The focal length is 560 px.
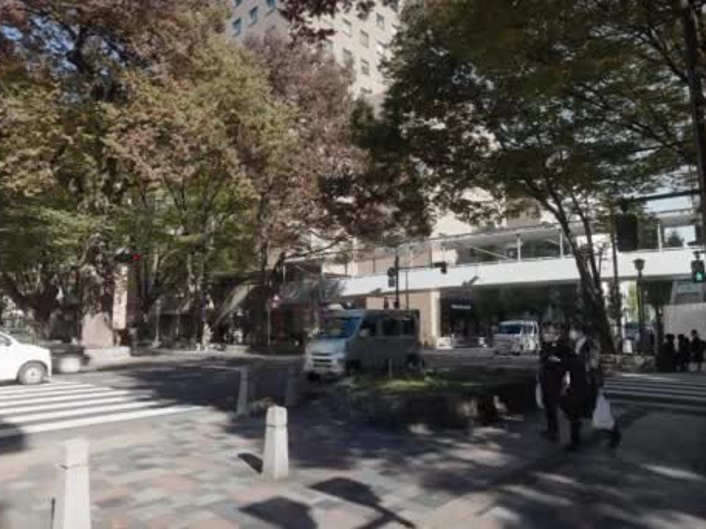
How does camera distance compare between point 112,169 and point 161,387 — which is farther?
point 112,169

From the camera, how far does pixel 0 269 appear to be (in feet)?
79.6

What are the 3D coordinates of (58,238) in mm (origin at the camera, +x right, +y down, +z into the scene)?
(-10113, -877, 18990)

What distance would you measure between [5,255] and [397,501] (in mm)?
22040

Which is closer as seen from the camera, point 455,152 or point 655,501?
point 655,501

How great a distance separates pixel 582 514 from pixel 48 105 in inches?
752

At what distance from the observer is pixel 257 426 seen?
28.2 ft

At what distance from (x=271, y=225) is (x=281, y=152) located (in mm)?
3750

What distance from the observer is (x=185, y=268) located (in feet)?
114

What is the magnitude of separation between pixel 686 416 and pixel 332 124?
20092mm

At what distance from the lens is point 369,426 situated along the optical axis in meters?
8.56

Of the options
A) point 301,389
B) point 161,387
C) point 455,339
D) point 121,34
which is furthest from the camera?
point 455,339

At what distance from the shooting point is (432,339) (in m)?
38.6

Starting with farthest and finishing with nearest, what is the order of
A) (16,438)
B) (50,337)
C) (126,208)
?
1. (50,337)
2. (126,208)
3. (16,438)

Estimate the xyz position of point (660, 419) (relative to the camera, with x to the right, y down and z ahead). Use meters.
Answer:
(5.01, 2.54, 9.09)

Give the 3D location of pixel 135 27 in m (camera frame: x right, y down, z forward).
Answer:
(-6.98, -7.63, 17.79)

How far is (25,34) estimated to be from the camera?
17908mm

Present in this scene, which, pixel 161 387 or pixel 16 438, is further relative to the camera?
pixel 161 387

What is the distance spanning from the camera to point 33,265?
27784mm

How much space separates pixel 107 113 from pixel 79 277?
23.5 feet

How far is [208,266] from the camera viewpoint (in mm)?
33513

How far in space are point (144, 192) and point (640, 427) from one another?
2081cm

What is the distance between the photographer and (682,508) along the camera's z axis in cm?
493
